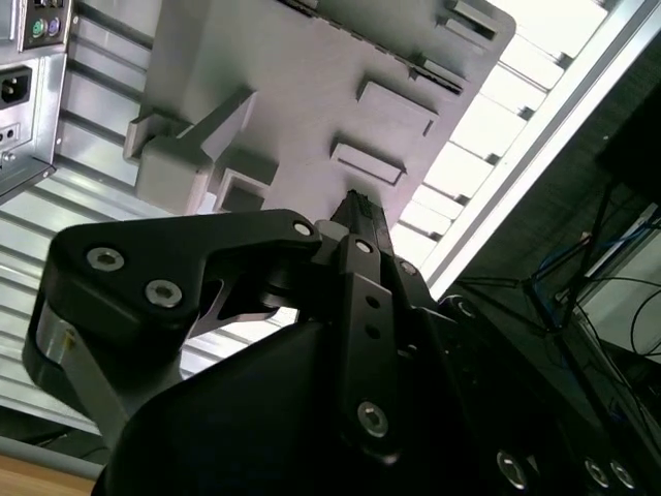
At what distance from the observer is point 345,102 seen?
29.1 centimetres

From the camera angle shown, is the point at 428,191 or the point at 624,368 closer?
the point at 428,191

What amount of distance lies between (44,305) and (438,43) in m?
0.272

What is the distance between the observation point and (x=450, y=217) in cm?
34.4

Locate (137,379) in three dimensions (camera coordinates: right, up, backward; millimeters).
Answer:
(-33, -23, -69)

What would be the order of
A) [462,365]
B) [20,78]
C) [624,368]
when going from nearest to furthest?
[462,365]
[20,78]
[624,368]

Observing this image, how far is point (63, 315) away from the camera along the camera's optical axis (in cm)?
7.3

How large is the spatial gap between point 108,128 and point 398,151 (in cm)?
22.5

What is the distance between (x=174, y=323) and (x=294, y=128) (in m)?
0.253

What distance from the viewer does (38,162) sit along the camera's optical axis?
0.318 m

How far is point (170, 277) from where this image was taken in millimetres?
78

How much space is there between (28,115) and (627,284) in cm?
144.2

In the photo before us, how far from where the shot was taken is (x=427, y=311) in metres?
0.101

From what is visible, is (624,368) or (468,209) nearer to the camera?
(468,209)

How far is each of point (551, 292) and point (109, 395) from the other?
1.513 m

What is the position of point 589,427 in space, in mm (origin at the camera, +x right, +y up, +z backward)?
(58, -40, -89)

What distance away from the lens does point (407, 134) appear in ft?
0.988

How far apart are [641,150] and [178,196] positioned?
1307 mm

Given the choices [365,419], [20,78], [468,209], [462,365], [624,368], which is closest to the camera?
[365,419]

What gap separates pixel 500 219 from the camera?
1.120 ft

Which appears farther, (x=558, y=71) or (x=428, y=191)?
(x=428, y=191)

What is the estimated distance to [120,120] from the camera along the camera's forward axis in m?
0.312

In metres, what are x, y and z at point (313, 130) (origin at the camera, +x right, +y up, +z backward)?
(-0.012, 0.085, -0.303)
